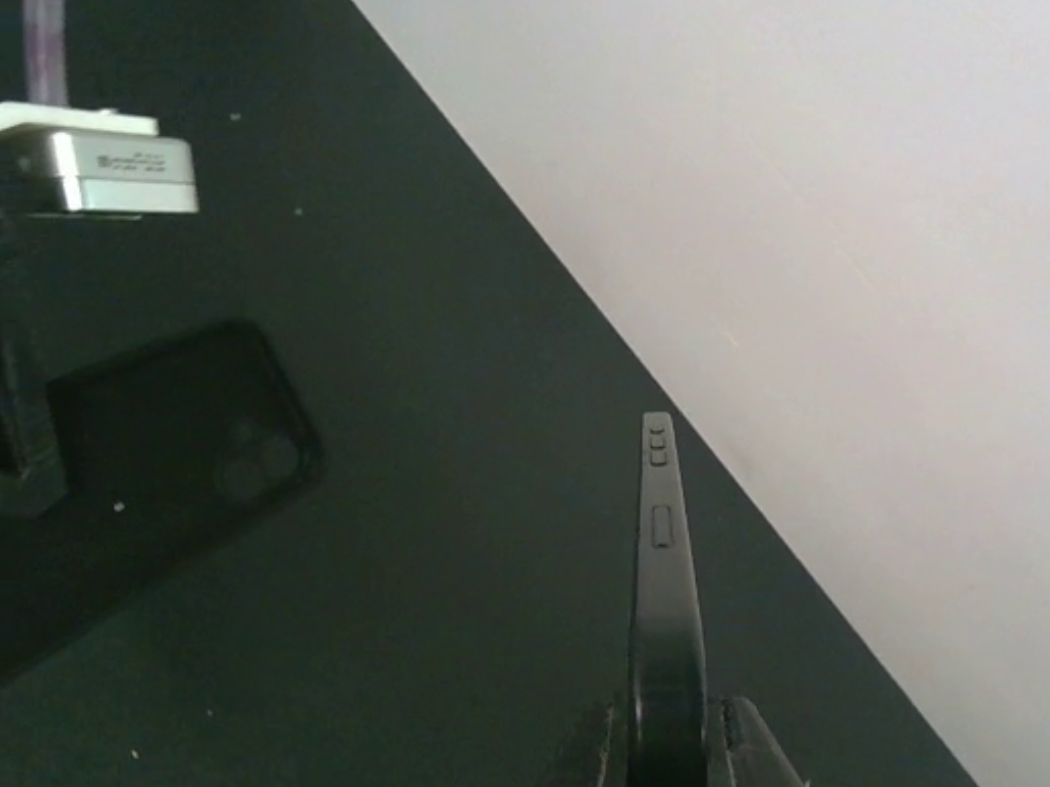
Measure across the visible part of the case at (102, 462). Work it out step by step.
Actual size ~ 7.6 cm
Edge pixels: (50, 381), (170, 568)
Apparent size = sqrt((170 - 50)**2 + (568 - 381)**2) = 222 px
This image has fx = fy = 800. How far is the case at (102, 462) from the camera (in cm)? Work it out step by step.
Depth = focal length * actual size / apparent size = 800 * 7.6 / 222 = 27.4 cm
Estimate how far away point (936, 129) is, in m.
0.462
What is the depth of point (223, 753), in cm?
35.7
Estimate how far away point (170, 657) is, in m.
0.364
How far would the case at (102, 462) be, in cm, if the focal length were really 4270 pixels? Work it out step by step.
Depth = focal length * actual size / apparent size = 4270 * 7.6 / 222 = 146.2 cm
